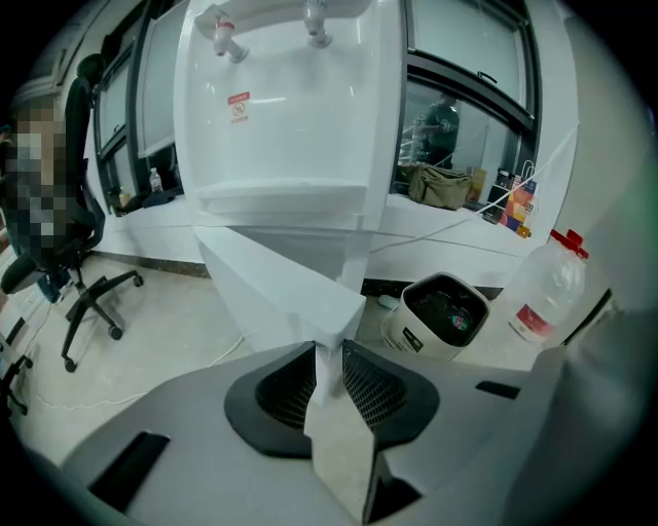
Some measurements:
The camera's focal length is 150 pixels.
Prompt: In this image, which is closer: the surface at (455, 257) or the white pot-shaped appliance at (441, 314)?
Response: the white pot-shaped appliance at (441, 314)

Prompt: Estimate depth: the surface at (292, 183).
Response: around 161mm

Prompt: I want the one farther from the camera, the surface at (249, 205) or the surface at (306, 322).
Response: the surface at (249, 205)

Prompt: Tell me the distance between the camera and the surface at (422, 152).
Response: around 758mm

